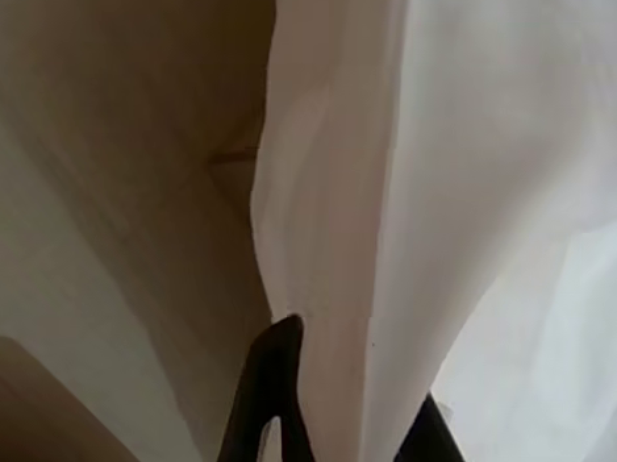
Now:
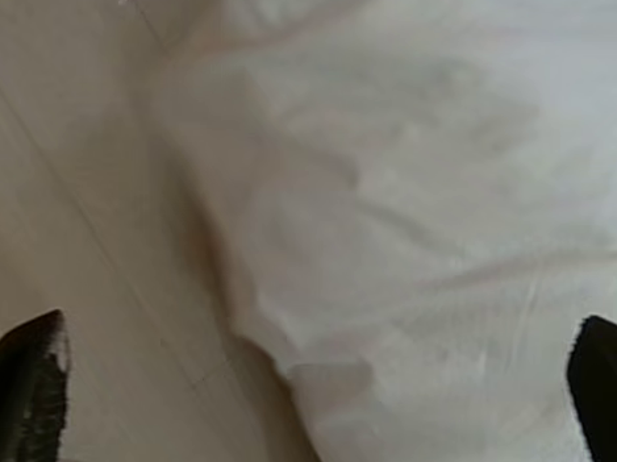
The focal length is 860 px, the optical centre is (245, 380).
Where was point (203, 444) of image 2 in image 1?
[138, 304]
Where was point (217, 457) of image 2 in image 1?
[155, 316]
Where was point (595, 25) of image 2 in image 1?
out of view
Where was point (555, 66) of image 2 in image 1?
out of view
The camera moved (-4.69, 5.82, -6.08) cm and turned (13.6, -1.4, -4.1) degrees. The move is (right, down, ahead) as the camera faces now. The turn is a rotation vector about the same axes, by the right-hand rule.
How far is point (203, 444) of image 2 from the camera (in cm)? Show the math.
Match in image 1: (138, 304)
Lens distortion: small
Corrected for the turn = (138, 304) rotated by (-13.6, 1.4, 4.1) degrees = (157, 502)
Parallax in y = 502 - 444 = 58 px
Pixels from centre = 502 - 380 = 122 px
Depth = (focal length · move down - pixels from centre · move ahead) / parallax = (860 · 5.82 - 122 · (-6.08)) / 58 = (5005.2 - (-741.76)) / 58 = 5746.96 / 58 = 99.1 cm
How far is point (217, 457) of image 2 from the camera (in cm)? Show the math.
Match in image 1: (155, 316)
Lens distortion: small
Corrected for the turn = (155, 316) rotated by (-13.6, 1.4, 4.1) degrees = (173, 516)
Parallax in y = 516 - 457 = 59 px
Pixels from centre = 516 - 380 = 136 px
Depth = (focal length · move down - pixels from centre · move ahead) / parallax = (860 · 5.82 - 136 · (-6.08)) / 59 = (5005.2 - (-826.88)) / 59 = 5832.08 / 59 = 98.8 cm
